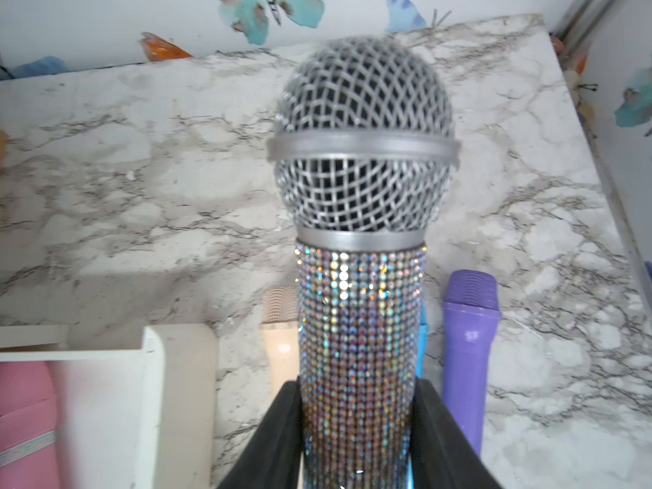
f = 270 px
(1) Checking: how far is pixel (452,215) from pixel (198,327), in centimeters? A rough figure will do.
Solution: 27 cm
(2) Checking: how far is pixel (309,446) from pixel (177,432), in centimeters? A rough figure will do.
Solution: 18 cm
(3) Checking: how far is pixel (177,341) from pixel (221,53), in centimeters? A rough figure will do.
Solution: 33 cm
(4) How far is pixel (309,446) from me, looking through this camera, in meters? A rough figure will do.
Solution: 0.08 m
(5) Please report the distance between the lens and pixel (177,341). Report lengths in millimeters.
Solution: 218 mm
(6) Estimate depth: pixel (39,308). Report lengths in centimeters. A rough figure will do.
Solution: 30 cm
